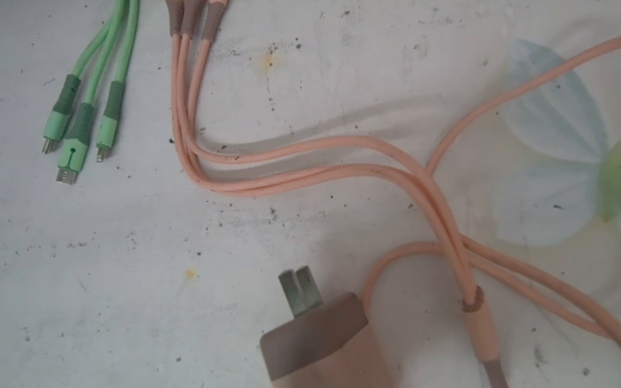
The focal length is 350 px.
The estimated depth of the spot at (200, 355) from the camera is 16.4 cm.
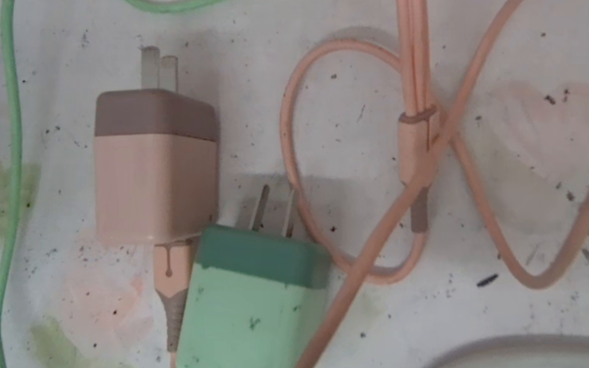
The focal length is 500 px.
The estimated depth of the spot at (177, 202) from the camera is 17.1 cm.
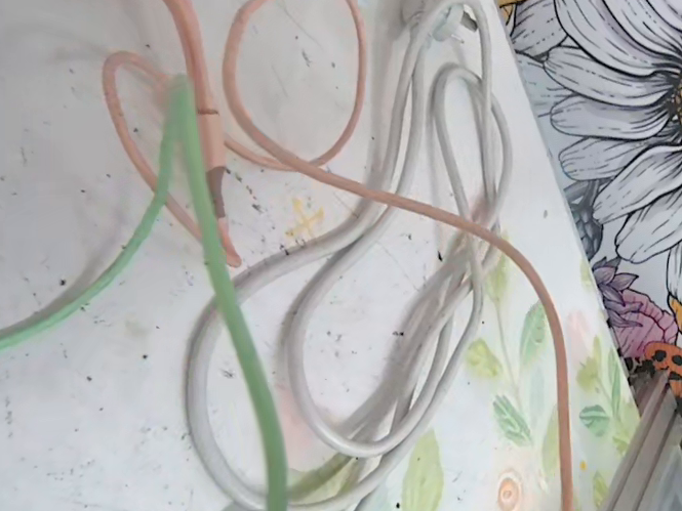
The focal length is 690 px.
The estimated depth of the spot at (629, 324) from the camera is 62.7 cm.
